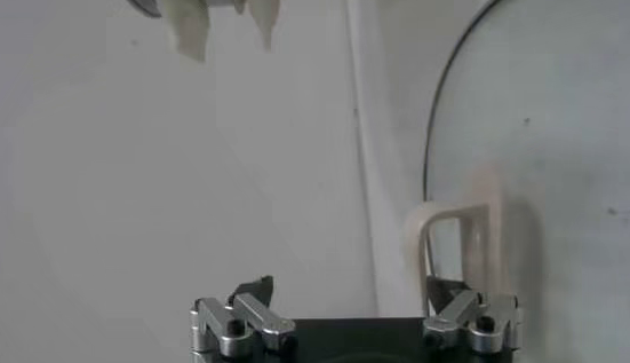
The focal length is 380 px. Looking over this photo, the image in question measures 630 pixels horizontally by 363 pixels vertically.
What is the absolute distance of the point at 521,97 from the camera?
193mm

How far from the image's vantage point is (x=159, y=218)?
0.592 meters

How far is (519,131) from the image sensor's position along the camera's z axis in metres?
0.198

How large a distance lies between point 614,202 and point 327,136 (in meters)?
0.474

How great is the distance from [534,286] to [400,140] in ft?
0.744

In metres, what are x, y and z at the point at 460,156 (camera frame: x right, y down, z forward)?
(0.105, -0.018, 0.267)

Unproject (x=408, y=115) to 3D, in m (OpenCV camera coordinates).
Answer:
(0.092, -0.064, 0.366)

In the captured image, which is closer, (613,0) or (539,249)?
(613,0)

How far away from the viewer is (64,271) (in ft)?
1.926

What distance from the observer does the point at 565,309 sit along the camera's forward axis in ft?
0.584

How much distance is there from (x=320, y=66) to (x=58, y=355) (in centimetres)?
61.7

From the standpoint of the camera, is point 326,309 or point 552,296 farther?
point 326,309

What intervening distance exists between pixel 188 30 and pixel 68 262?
19.30 inches

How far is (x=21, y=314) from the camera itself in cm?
58.8

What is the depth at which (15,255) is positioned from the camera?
0.578 m

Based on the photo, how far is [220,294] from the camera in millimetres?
613

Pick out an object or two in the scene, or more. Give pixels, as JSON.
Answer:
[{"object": "white handle", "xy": [454, 247]}]

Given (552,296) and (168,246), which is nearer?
(552,296)
